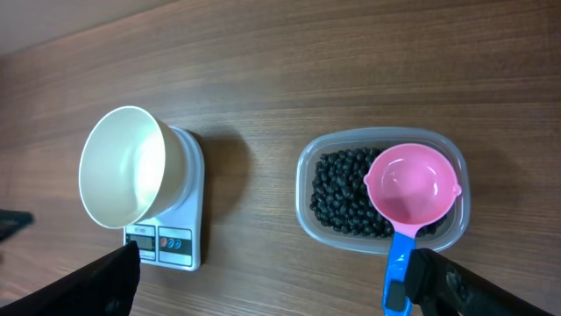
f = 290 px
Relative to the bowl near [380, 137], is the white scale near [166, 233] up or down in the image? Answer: down
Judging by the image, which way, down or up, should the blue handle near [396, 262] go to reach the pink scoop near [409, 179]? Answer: up
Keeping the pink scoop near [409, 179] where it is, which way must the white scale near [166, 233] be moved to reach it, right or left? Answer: right
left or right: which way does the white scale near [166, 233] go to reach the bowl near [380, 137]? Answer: right
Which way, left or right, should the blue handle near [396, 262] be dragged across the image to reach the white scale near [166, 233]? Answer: left
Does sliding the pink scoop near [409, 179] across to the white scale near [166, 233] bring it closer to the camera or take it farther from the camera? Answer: farther
